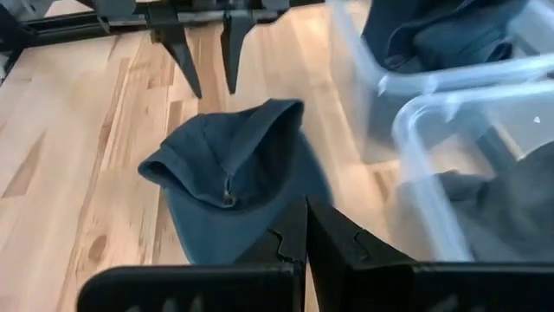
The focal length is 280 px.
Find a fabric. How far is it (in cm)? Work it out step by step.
Pixel: (234, 165)
Opposite edges: (171, 213), (304, 137)
Size in the image = sqrt((304 - 171)^2 + (213 - 137)^2) = 153 px
Physical size: about 16.9 cm
Depth = focal length * physical size / size in the image = 280 * 16.9 / 153 = 30.9 cm
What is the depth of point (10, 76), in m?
0.522
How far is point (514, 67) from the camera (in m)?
0.216
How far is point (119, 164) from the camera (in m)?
0.388
